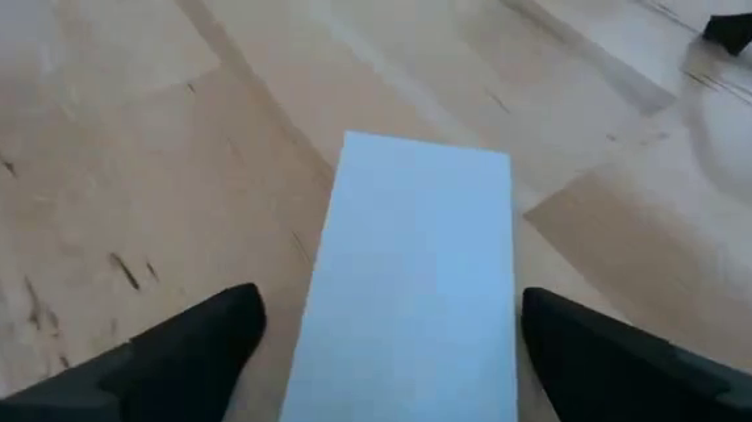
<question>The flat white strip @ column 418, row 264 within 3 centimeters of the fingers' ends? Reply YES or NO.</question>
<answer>YES</answer>
